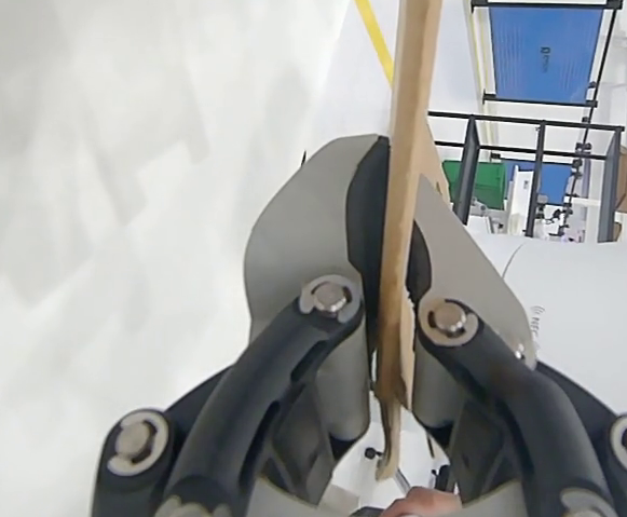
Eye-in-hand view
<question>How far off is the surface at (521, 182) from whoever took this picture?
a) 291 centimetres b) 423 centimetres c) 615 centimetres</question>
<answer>a</answer>
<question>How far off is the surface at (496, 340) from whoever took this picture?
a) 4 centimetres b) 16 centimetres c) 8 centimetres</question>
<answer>c</answer>
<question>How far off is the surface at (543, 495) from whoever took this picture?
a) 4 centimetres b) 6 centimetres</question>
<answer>b</answer>
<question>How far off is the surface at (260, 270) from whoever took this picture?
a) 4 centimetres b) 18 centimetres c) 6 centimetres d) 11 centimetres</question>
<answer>d</answer>
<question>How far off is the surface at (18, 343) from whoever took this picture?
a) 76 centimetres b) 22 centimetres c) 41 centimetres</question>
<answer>b</answer>
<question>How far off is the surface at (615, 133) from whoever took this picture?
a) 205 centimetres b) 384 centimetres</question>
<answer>a</answer>
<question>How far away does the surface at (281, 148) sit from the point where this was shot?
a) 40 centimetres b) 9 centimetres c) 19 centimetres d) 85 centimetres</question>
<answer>a</answer>
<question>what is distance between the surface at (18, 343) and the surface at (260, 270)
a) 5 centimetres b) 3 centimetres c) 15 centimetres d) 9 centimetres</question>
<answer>c</answer>
